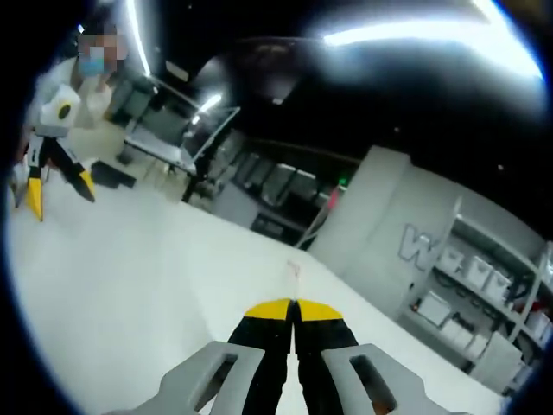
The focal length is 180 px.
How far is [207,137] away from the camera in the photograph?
1.802 ft

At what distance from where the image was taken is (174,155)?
54.5 cm

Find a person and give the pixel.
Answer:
(86, 78)

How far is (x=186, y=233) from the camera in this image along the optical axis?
43.8 centimetres

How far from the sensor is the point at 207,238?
1.665 feet

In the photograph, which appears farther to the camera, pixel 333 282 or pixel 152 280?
pixel 333 282

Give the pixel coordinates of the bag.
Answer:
[295,270]

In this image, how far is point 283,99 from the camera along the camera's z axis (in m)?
0.491

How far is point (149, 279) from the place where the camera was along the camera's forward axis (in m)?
0.212

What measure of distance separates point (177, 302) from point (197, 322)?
46mm

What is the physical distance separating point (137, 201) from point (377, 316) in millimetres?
975

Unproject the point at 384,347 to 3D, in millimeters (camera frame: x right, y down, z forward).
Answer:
(287, 401, 376)

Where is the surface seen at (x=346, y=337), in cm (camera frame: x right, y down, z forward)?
(2.7, 5.8, 6.7)

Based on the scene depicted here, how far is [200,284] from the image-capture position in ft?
0.966

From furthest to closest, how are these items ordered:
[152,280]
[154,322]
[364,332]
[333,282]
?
[333,282] > [364,332] > [152,280] > [154,322]

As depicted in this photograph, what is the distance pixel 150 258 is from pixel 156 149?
1.316 ft

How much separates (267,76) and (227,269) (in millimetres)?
649

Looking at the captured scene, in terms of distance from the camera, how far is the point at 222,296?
303mm

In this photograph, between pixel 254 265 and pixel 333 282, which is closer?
pixel 254 265
